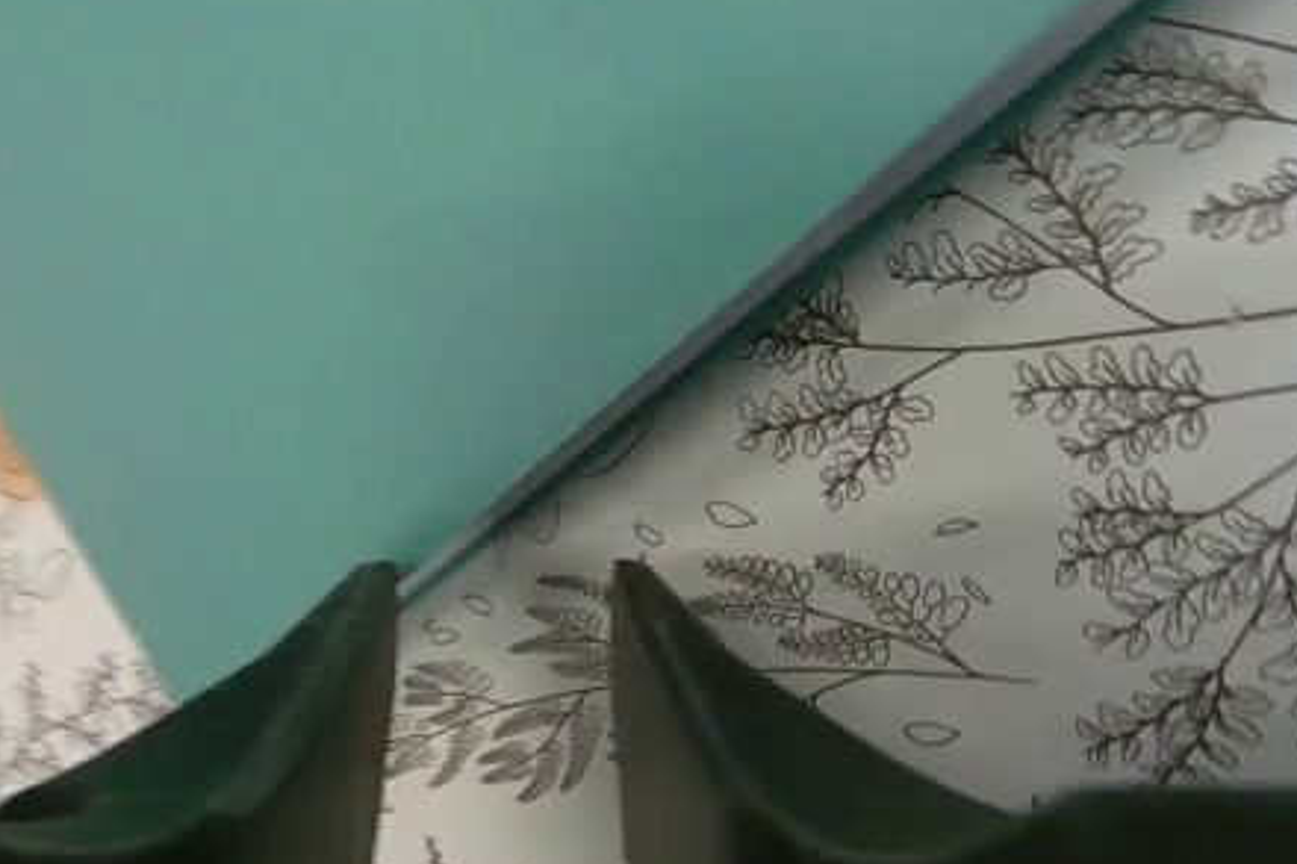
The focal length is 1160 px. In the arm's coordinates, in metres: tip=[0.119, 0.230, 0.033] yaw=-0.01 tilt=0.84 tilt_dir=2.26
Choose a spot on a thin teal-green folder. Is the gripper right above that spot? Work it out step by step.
Thin teal-green folder: pixel (325, 98)
Going straight down, the gripper lands at: (594, 545)
Gap right in the image ~ -0.041 m
Gap up in the image ~ 0.063 m
Image right, in the arm's axes = (cos(yaw), sin(yaw)) = (cos(-0.01), sin(-0.01)) = (1.000, -0.010)
Image up, in the arm's axes = (-sin(yaw), cos(yaw)) = (0.010, 1.000)
Move = gap right * image right + gap up * image up = -0.041 * (1.000, -0.010) + 0.063 * (0.010, 1.000) = (-0.040, 0.063) m
Goal = tip + move = (0.119, 0.230) + (-0.040, 0.063) = (0.079, 0.293) m
Distance to move = sqrt((-0.040)**2 + 0.063**2) = 0.075 m
Lined up (within 0.02 m)? 0.075 >= 0.02, so no
